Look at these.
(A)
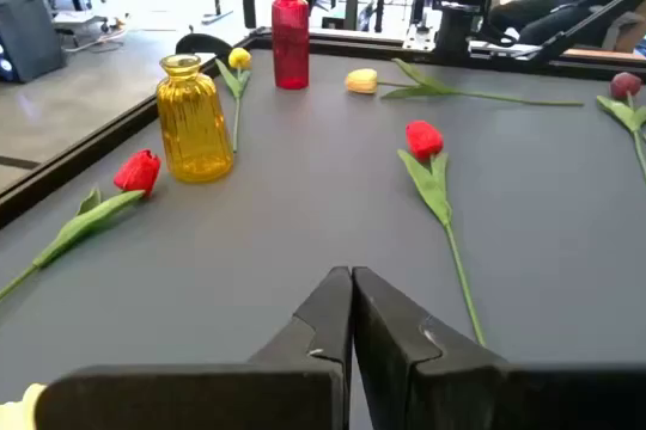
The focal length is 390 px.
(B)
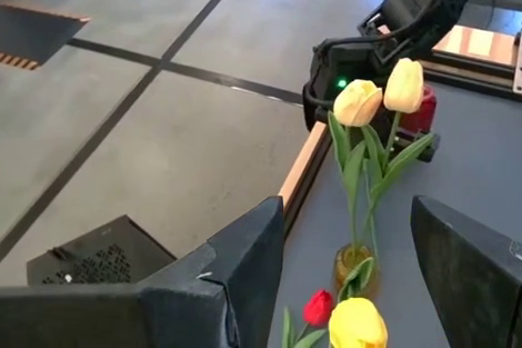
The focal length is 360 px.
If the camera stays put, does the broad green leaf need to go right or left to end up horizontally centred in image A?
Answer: right
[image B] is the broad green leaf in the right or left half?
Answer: right
